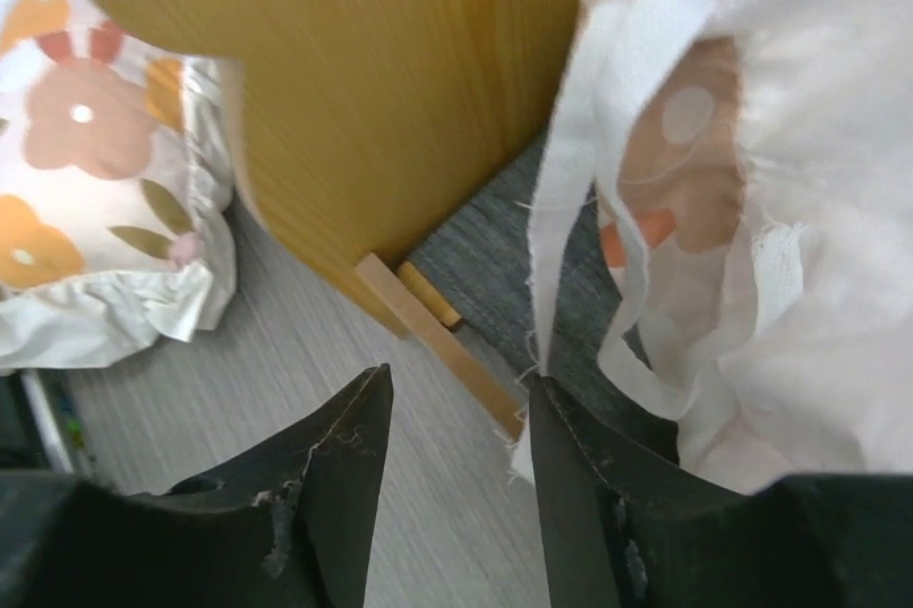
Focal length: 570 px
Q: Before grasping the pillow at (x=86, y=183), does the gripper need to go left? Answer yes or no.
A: Yes
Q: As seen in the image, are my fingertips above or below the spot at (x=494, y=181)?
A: Below
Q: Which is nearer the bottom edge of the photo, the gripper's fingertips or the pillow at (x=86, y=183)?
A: The gripper's fingertips
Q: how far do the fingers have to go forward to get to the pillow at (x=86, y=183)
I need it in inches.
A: 5.7 inches
